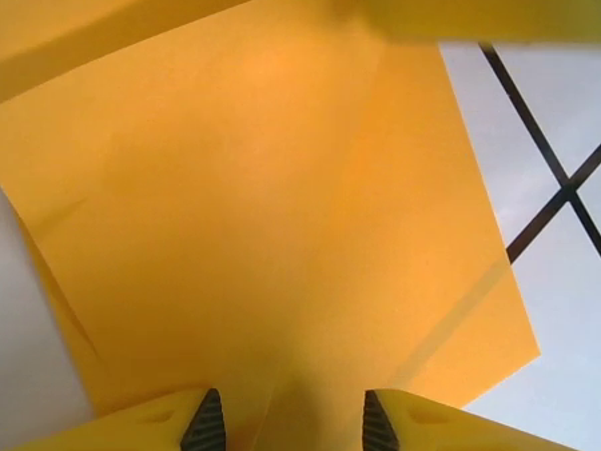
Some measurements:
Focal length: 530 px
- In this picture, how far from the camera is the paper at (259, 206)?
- Around 0.100 metres.
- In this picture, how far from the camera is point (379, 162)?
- Around 0.113 metres.
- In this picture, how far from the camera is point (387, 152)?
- Around 0.114 metres.
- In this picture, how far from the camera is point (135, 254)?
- Around 0.090 metres.
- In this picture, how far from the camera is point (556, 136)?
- Around 0.137 metres.
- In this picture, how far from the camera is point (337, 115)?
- Around 0.108 metres.
